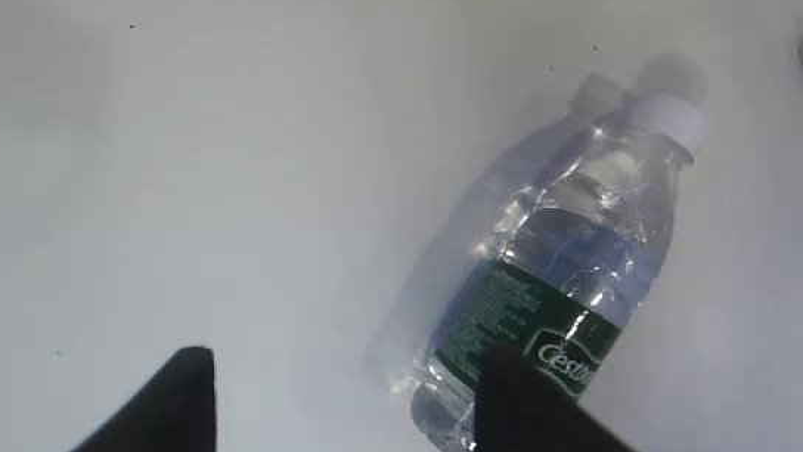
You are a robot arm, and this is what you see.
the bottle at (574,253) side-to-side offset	9.5 centimeters to the right
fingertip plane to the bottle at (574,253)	16.9 centimeters
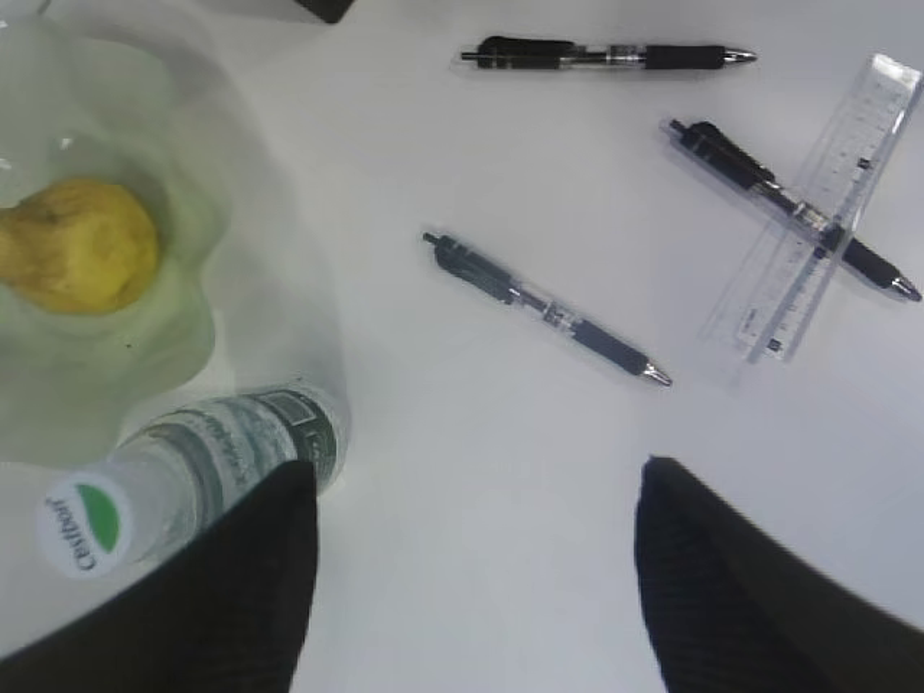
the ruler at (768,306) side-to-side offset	14.7 centimeters to the right
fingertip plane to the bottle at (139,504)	7.2 centimeters
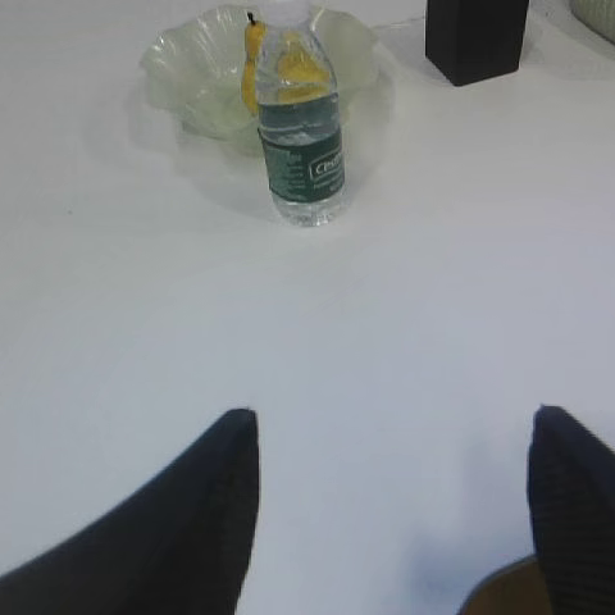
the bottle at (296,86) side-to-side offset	6.1 centimeters to the left
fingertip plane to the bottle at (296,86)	33.8 centimeters
